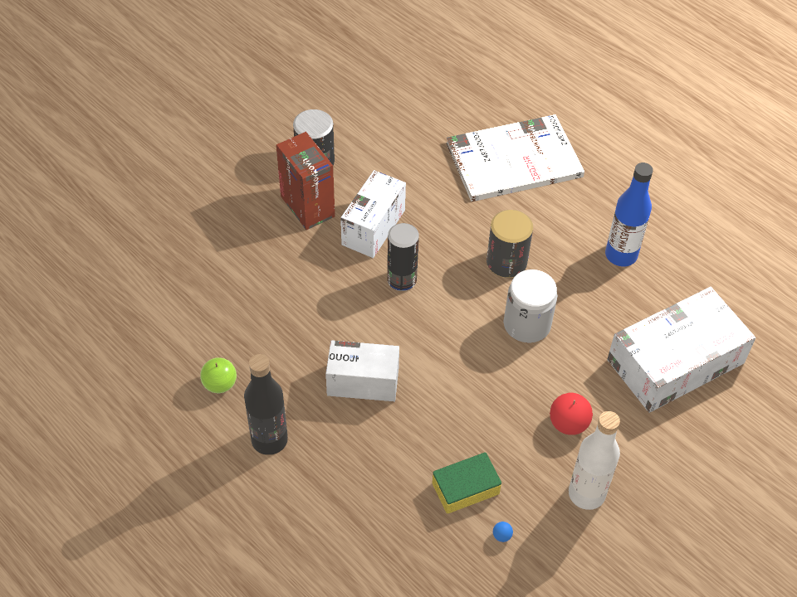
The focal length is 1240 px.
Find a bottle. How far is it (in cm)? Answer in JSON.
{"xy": [265, 409], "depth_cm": 190.4}
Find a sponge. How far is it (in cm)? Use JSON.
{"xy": [466, 482], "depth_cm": 195.1}
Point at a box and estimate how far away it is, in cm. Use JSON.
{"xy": [373, 213], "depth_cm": 221.4}
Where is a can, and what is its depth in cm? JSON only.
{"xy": [509, 243], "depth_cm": 215.1}
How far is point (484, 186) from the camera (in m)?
2.340
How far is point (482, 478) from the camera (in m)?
1.956
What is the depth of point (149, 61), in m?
2.542
